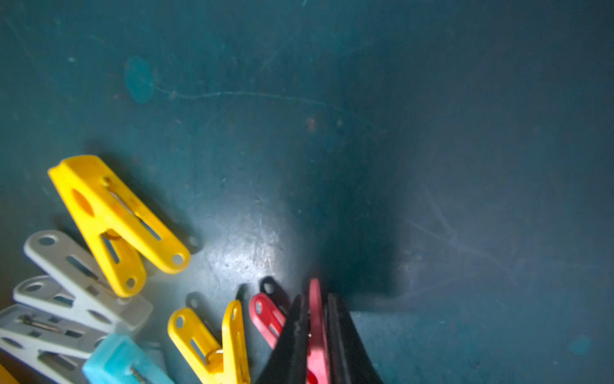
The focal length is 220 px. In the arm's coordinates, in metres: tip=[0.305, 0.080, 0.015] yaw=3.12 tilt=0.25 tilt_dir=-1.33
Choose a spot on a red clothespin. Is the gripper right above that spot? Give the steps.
Red clothespin: at (267, 316)
Going straight down, the gripper lands at: (321, 311)
Error right in the image ≈ -0.024 m
Error up in the image ≈ -0.004 m
Image right, in the arm's axes = (cos(yaw), sin(yaw)) = (cos(3.12), sin(3.12)) = (-1.000, 0.022)
Image up, in the arm's axes = (-sin(yaw), cos(yaw)) = (-0.022, -1.000)
Move = error right * image right + error up * image up = -0.024 * (-1.000, 0.022) + (-0.004) * (-0.022, -1.000) = (0.024, 0.003) m
Goal = tip + move = (0.305, 0.080) + (0.024, 0.003) = (0.329, 0.083) m
Distance to move = sqrt(0.024^2 + 0.003^2) = 0.024 m
Lined up (within 0.02 m)? 0.024 >= 0.02, so no
